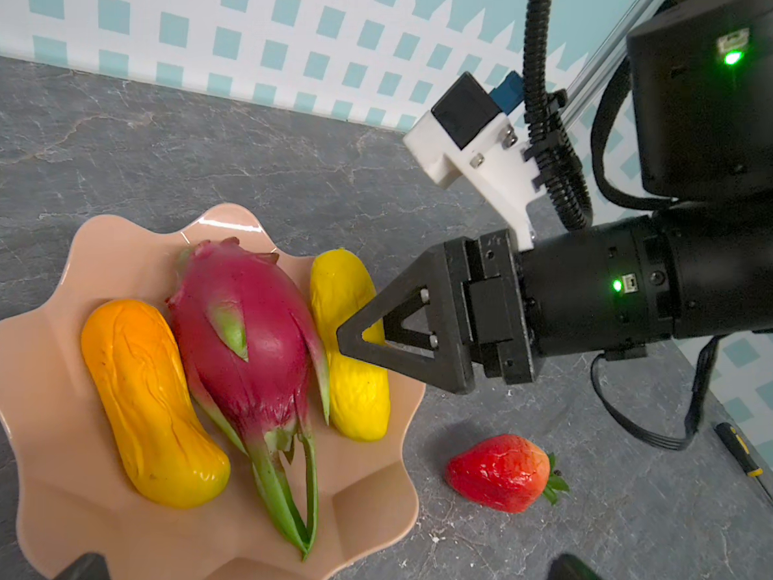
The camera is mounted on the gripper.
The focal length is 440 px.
A person stands in front of the camera, facing it. Which of their hands, right or left, is farther from the fruit bowl at [206, 561]? left
Is it false that the fruit bowl at [206, 561] sits right of the photo's centre? yes
